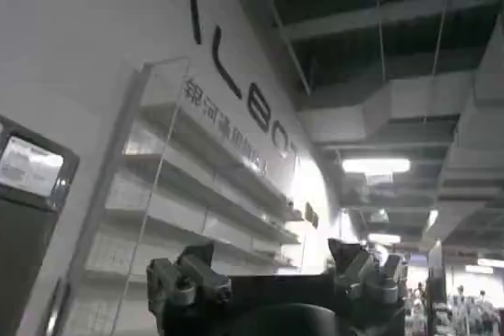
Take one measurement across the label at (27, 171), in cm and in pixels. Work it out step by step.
Actual span ~ 8.0 cm
Opposite edges: (20, 188), (38, 147)
Span in pixels = sqrt((38 - 20)**2 + (188 - 147)**2) = 45 px
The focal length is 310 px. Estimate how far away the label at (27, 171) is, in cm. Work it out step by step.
Distance = focal length * actual span / span in pixels = 310 * 8.0 / 45 = 55.1 cm
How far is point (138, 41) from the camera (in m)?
2.065
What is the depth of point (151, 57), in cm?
217.4
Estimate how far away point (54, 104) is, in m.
1.524
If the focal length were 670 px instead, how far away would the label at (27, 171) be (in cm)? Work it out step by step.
Distance = focal length * actual span / span in pixels = 670 * 8.0 / 45 = 119.1 cm
